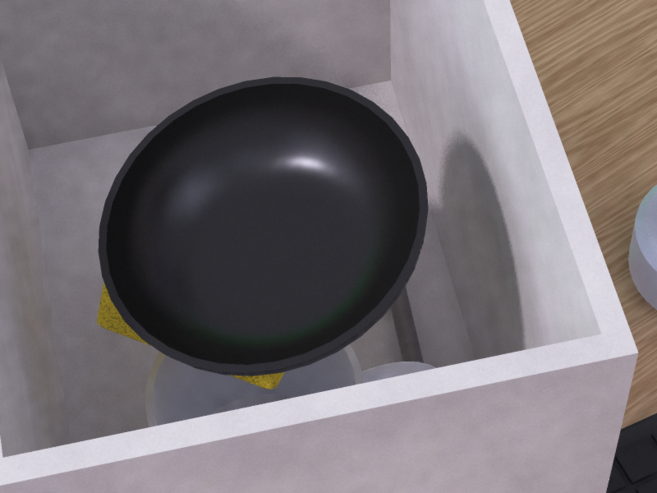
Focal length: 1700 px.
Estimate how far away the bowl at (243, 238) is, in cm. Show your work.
True size ~ 11.9 cm
Opposite edges: (122, 316), (406, 136)
Size in pixels = sqrt((406 - 122)**2 + (316 - 136)**2) = 336 px
Depth = focal length * true size / size in pixels = 1700 * 11.9 / 336 = 60.2 cm
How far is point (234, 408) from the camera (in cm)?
74.7
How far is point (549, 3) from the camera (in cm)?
87.9
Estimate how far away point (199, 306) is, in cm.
61.8
